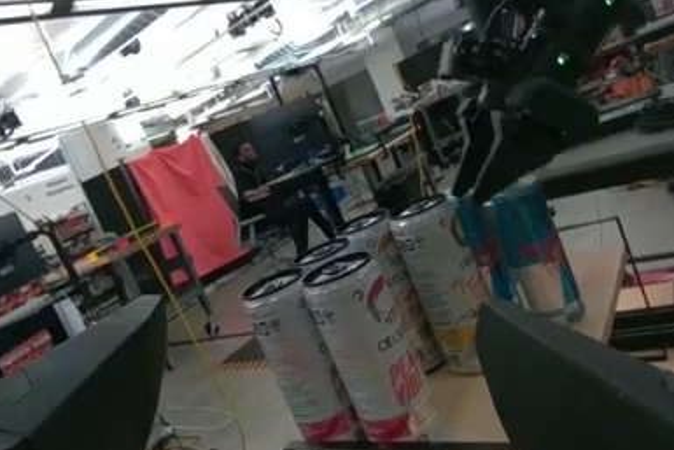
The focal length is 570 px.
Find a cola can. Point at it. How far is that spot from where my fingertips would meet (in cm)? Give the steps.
Where the fingertips would meet: at (323, 321), depth ≈ 11.0 cm
Cola can: at (447, 279), depth ≈ 47.9 cm
Ahead = object depth - fingertip depth = 47.9 - 11.0 = 36.9 cm
Right of the fingertips ≈ 13.9 cm
Down from the fingertips ≈ 2.9 cm
Total distance = √(ahead² + right² + down²) = √(36.9² + 13.9² + 2.9²) = 39.5 cm
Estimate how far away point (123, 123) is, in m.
4.890
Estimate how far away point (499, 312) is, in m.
0.098
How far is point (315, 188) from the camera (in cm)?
453.6
